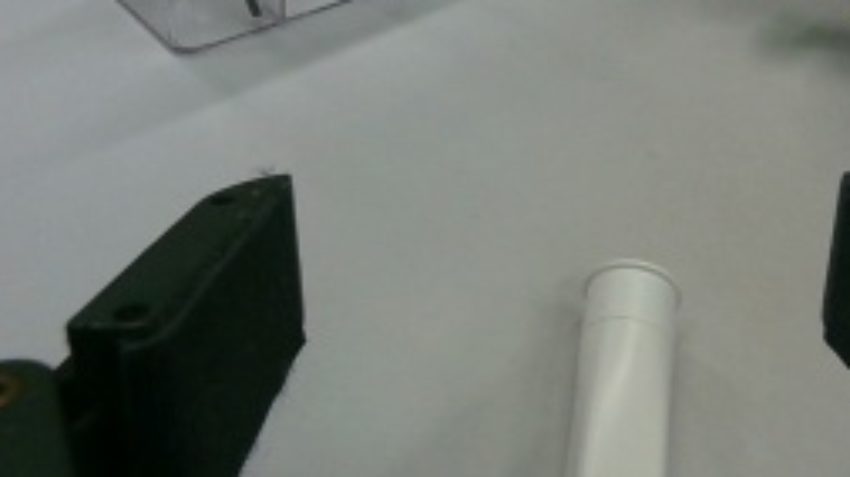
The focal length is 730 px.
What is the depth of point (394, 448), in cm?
16.8
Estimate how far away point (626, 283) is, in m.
0.185
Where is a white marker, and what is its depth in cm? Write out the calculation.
Location: (619, 418)
Edges: (573, 411), (671, 417)
Apparent span = sqrt((671 - 573)^2 + (417 - 411)^2) = 98 px
True span ≈ 2.2 cm
Distance = focal length * true span / apparent span = 730 * 2.2 / 98 = 16.4 cm
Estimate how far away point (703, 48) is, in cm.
33.0
